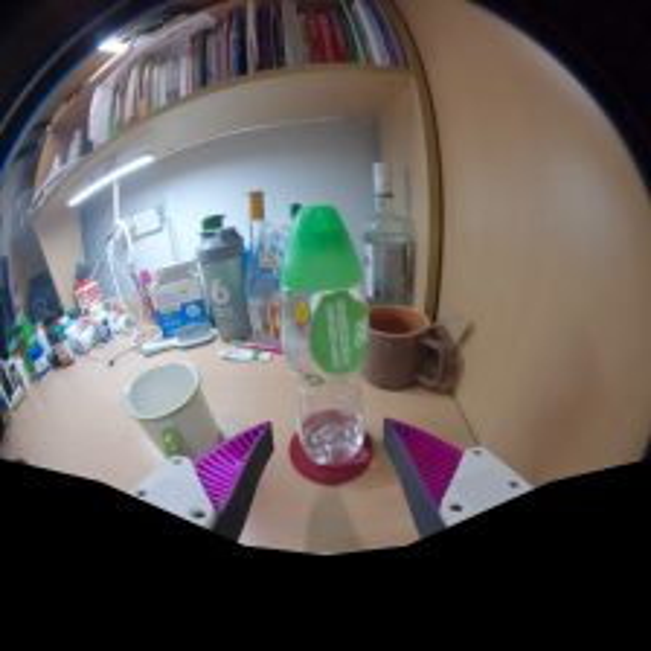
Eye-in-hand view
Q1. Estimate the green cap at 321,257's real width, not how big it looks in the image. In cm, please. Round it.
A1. The green cap at 321,257 has a width of 4 cm.

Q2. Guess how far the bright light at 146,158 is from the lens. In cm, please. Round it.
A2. The estimated depth of the bright light at 146,158 from the camera is 31 cm.

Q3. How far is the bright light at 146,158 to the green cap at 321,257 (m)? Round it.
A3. As the crow flies, the bright light at 146,158 to the green cap at 321,257 is 0.48 m.

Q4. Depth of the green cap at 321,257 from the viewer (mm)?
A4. Relative to the camera, the green cap at 321,257 sits at a depth of 149 mm.

